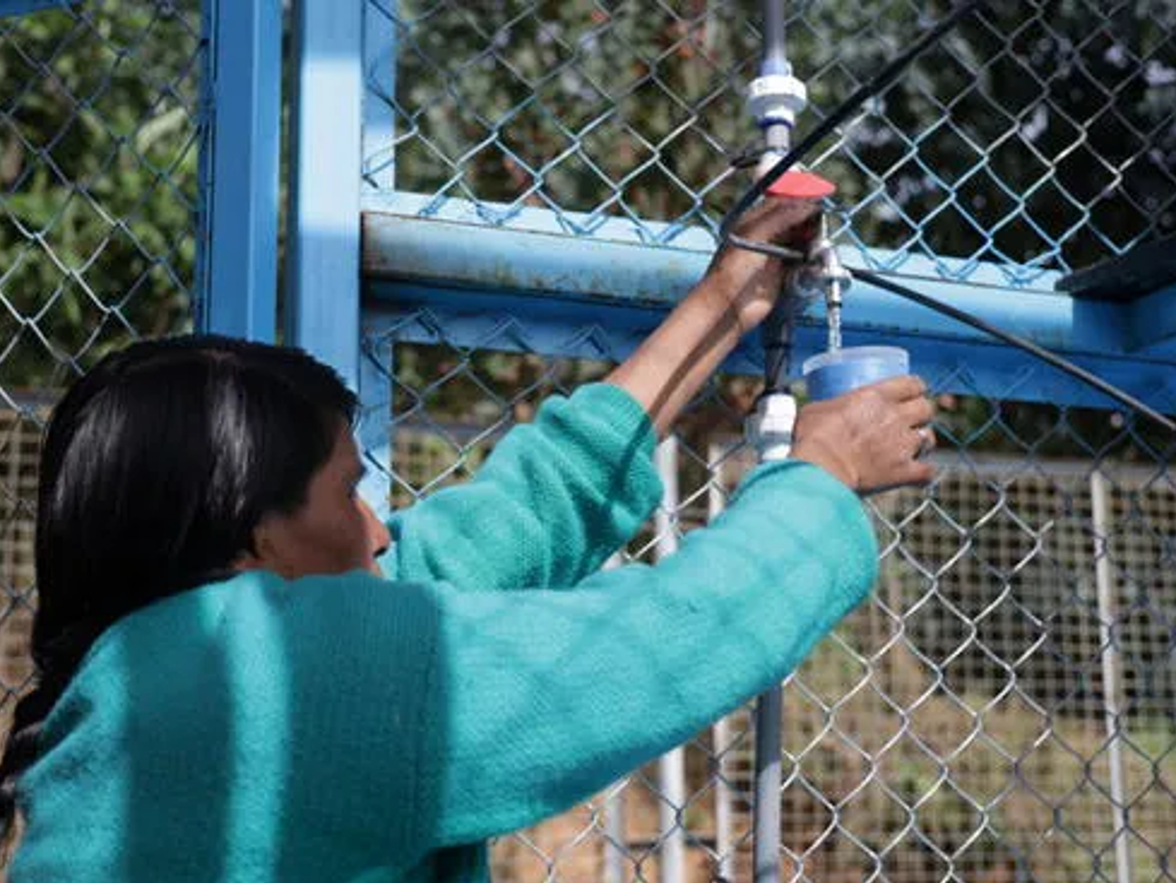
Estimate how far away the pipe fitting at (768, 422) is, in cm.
158.5
